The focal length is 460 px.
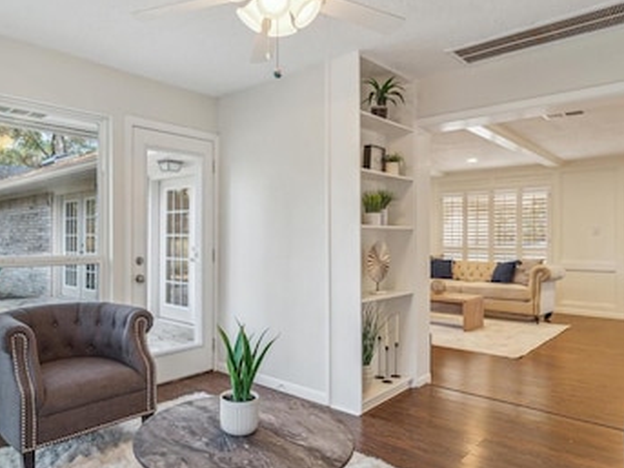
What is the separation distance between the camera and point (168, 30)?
9.26 feet

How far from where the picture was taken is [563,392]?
4044 mm

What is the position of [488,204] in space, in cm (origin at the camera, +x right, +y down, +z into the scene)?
(313, -53, 909)

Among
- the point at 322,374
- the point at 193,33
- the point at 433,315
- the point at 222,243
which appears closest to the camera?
the point at 193,33

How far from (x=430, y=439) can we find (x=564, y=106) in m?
2.42

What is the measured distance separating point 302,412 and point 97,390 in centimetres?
115

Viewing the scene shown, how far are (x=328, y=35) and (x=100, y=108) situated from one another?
1.73 meters

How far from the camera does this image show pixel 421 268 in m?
4.10

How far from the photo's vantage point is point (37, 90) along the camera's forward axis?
2.93 meters

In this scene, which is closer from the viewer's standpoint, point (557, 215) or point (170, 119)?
point (170, 119)

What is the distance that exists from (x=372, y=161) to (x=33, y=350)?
2600mm

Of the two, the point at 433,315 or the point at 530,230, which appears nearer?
the point at 433,315

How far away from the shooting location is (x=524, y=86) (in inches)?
139

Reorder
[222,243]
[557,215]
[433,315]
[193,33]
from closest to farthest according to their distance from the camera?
[193,33] → [222,243] → [433,315] → [557,215]

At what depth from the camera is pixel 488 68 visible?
12.1 ft

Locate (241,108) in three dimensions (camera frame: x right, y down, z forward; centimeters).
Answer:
(-65, -111, 405)

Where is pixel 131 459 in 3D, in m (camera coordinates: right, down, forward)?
(-0.98, 1.22, 2.38)

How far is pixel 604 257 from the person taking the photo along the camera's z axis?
812cm

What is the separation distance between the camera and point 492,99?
3672mm

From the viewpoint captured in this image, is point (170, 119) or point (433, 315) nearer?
point (170, 119)

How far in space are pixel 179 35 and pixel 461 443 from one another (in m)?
3.07

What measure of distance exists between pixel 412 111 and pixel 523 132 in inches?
107

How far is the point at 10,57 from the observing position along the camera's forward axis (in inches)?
110
